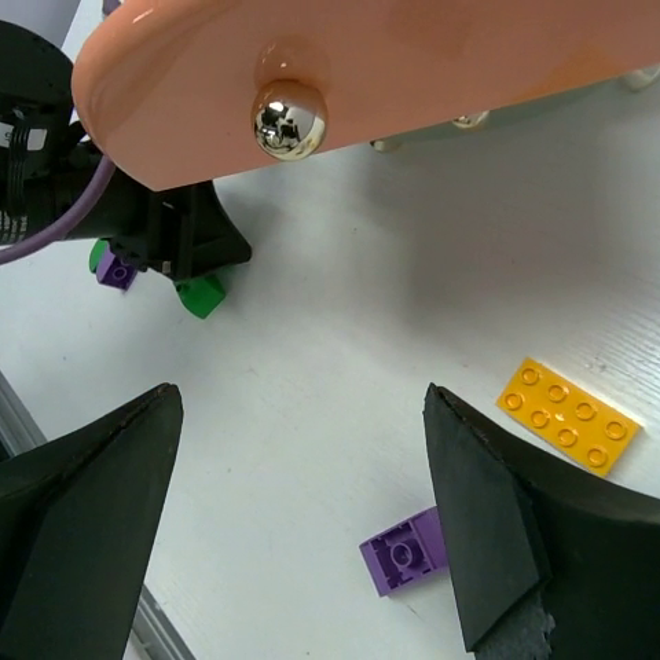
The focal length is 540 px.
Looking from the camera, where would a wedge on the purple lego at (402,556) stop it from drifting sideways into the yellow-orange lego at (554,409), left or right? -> right
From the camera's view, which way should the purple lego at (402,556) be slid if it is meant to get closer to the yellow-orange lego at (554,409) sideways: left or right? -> right
